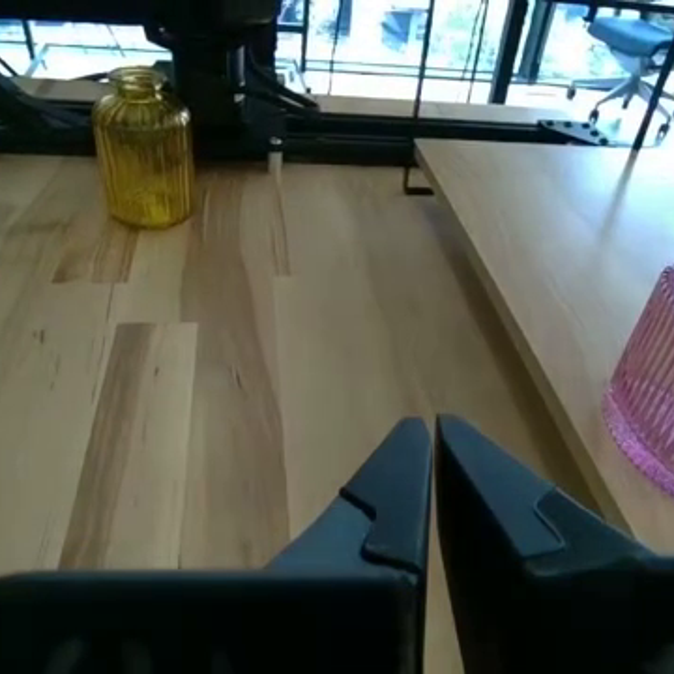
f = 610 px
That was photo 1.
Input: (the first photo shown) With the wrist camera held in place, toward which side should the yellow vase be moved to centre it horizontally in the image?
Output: Right.
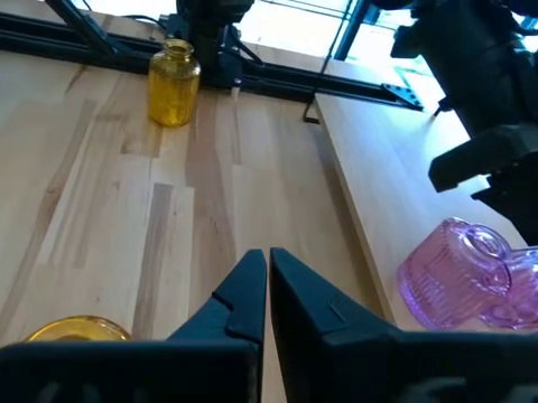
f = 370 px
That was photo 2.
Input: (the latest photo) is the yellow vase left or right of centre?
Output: Left.
